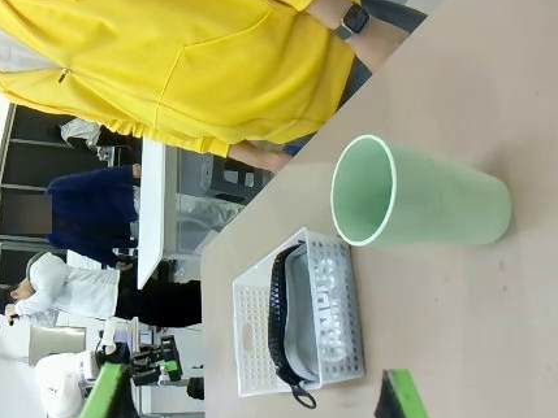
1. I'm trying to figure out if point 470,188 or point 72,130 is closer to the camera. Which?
point 470,188
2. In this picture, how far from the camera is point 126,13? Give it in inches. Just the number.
24.2
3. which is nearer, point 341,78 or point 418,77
point 418,77
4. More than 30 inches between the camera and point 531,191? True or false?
False
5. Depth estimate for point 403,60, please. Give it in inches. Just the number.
22.6
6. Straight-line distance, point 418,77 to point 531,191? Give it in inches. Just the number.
8.7
